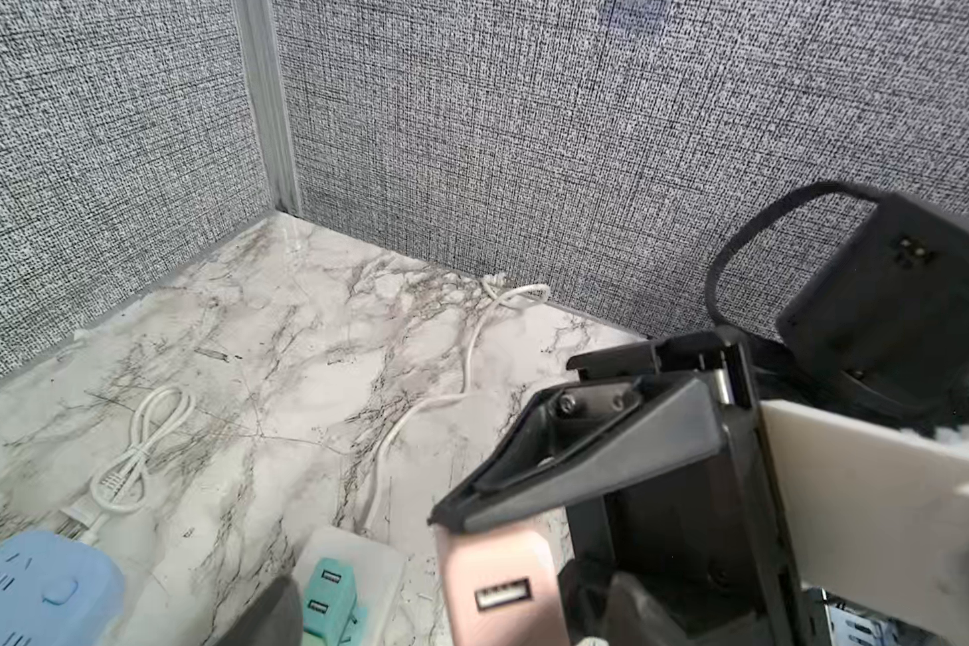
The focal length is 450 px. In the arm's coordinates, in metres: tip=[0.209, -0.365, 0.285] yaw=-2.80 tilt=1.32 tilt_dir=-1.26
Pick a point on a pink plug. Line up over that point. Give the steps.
Pink plug: pixel (505, 628)
Going straight down, the gripper lands at: (446, 595)
Error right in the picture: about 0.014 m
Error up in the picture: about -0.004 m
Picture right, in the arm's axes = (cos(yaw), sin(yaw)) = (cos(-2.80), sin(-2.80)) = (-0.942, -0.335)
Picture up, in the arm's axes = (-sin(yaw), cos(yaw)) = (0.335, -0.942)
Move = error right * picture right + error up * picture up = 0.014 * (-0.942, -0.335) + (-0.004) * (0.335, -0.942) = (-0.015, -0.001) m
Goal = tip + move = (0.209, -0.365) + (-0.015, -0.001) = (0.194, -0.366) m
Distance to move = sqrt((-0.015)^2 + (-0.001)^2) = 0.015 m
Lined up before moving (within 0.02 m)? 0.015 < 0.02, so yes
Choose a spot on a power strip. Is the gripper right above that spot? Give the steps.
Power strip: pixel (380, 561)
Going straight down, the gripper lands at: (446, 595)
Error right in the picture: about -0.028 m
Error up in the picture: about 0.113 m
Picture right, in the arm's axes = (cos(yaw), sin(yaw)) = (cos(-2.80), sin(-2.80)) = (-0.942, -0.335)
Picture up, in the arm's axes = (-sin(yaw), cos(yaw)) = (0.335, -0.942)
Move = error right * picture right + error up * picture up = -0.028 * (-0.942, -0.335) + 0.113 * (0.335, -0.942) = (0.064, -0.097) m
Goal = tip + move = (0.209, -0.365) + (0.064, -0.097) = (0.273, -0.462) m
Distance to move = sqrt(0.064^2 + (-0.097)^2) = 0.116 m
Lined up (within 0.02 m)? 0.116 >= 0.02, so no
